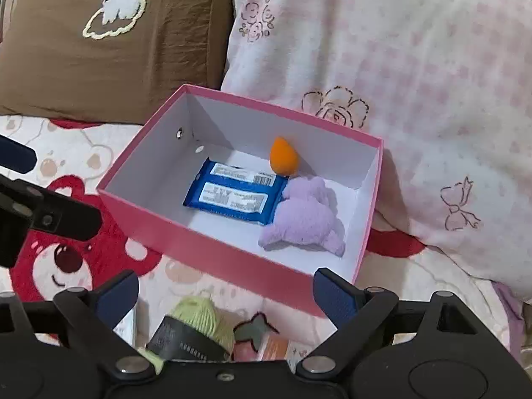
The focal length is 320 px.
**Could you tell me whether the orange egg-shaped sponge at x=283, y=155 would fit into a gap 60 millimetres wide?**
yep

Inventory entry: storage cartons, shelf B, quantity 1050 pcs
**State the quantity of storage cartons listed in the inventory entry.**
The entry lists 1050 pcs of storage cartons.

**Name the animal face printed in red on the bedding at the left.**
A bear face

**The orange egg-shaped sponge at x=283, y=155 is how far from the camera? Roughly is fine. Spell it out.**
four hundred fourteen millimetres

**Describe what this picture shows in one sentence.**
A black gripper is near an open pink box on a bed, with a blue packet, a purple plush toy and a small orange object inside the box.

